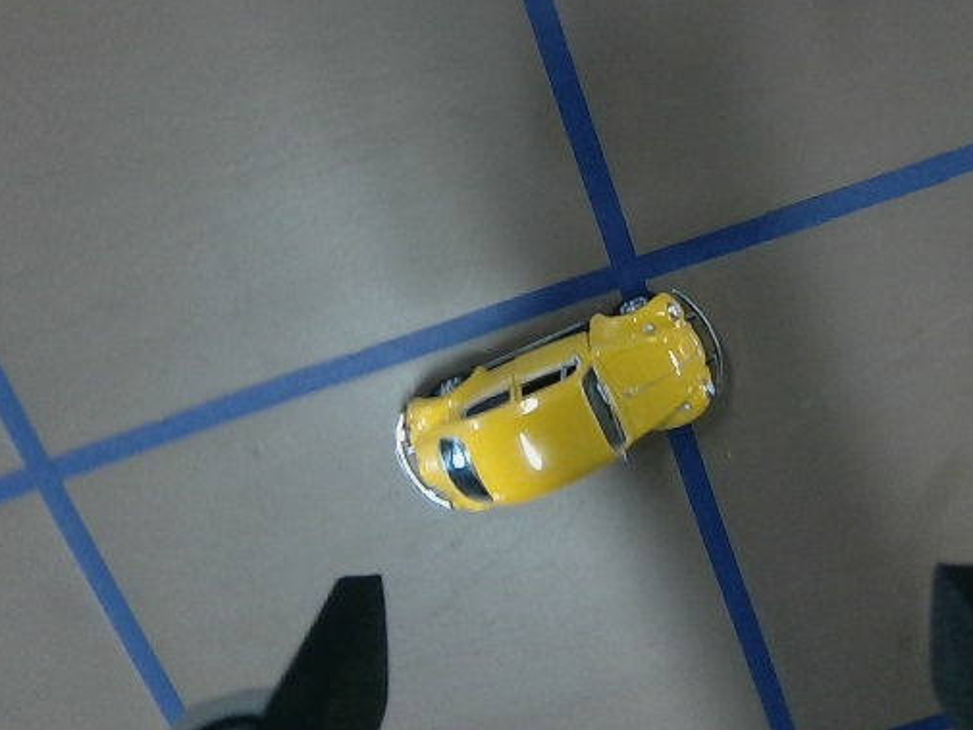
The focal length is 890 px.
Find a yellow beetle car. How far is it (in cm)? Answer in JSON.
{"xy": [509, 432], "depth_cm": 30.8}
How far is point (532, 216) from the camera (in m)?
0.330
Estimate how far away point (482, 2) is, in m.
0.310
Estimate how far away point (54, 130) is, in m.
0.314
